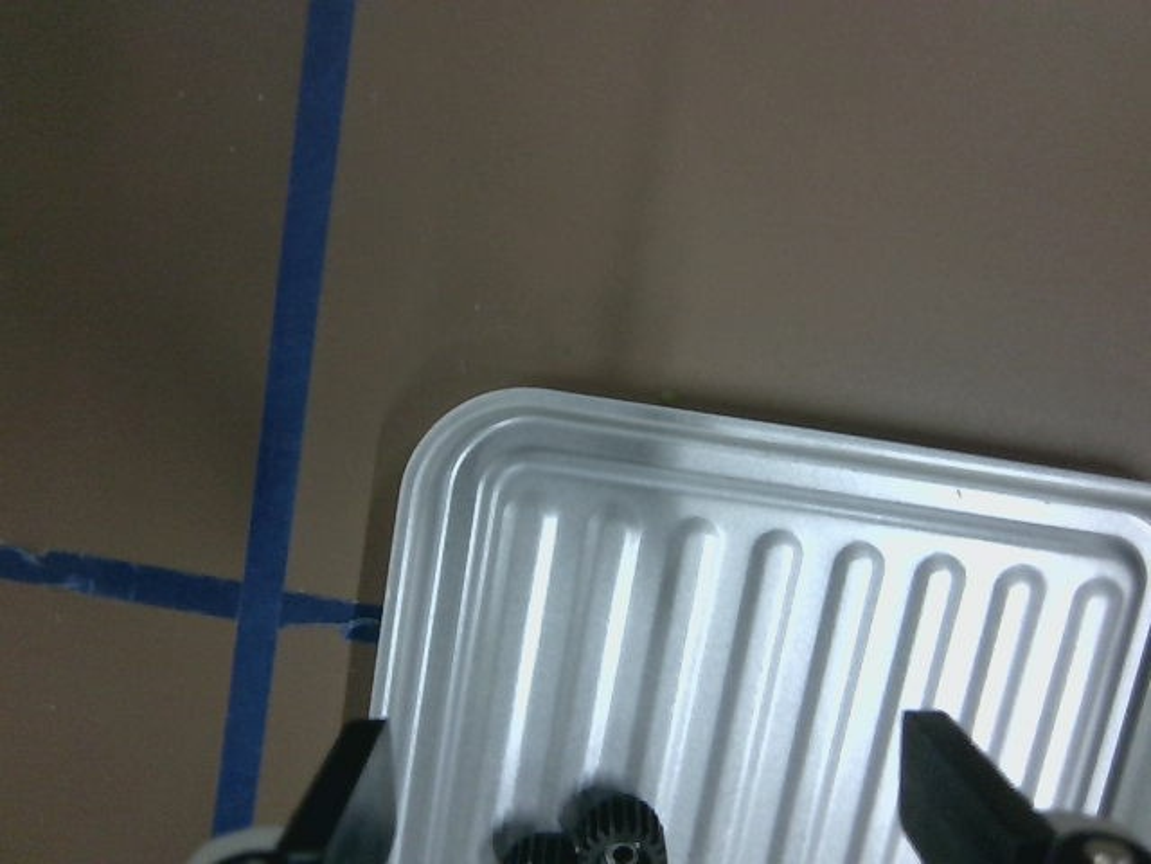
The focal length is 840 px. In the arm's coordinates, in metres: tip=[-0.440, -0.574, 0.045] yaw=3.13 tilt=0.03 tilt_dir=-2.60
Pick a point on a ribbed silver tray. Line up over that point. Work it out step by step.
Ribbed silver tray: at (686, 611)
Spot straight below the gripper: (623, 648)
Gap right in the picture ≈ 0.015 m
Gap up in the picture ≈ 0.009 m
Picture right, in the arm's axes = (cos(yaw), sin(yaw)) = (cos(3.13), sin(3.13)) = (-1.000, 0.012)
Picture up, in the arm's axes = (-sin(yaw), cos(yaw)) = (-0.012, -1.000)
Move = gap right × picture right + gap up × picture up = 0.015 × (-1.000, 0.012) + 0.009 × (-0.012, -1.000) = (-0.015, -0.009) m
Goal = tip + move = (-0.440, -0.574) + (-0.015, -0.009) = (-0.455, -0.583) m
Length of the move = √((-0.015)² + (-0.009)²) = 0.017 m
Already lined up (within 0.02 m)? 0.017 < 0.02, so yes
